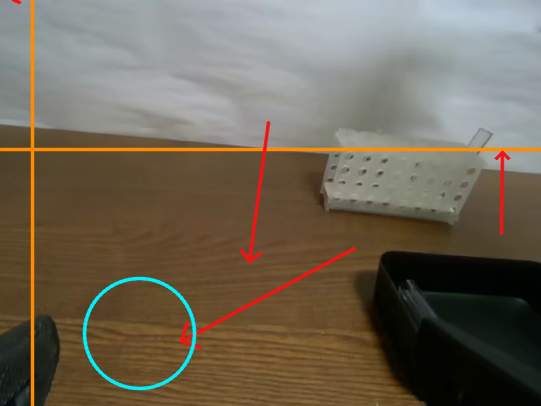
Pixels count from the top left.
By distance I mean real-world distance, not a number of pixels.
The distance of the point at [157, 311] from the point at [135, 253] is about 8.0cm.
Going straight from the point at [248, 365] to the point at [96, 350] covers 11.5cm.
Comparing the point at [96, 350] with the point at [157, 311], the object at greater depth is the point at [157, 311].
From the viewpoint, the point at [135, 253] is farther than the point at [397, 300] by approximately 4.8cm.
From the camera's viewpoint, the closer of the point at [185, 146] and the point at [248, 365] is the point at [248, 365].
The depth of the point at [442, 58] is 59.6cm.
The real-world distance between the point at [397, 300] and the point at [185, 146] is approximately 41.5cm.
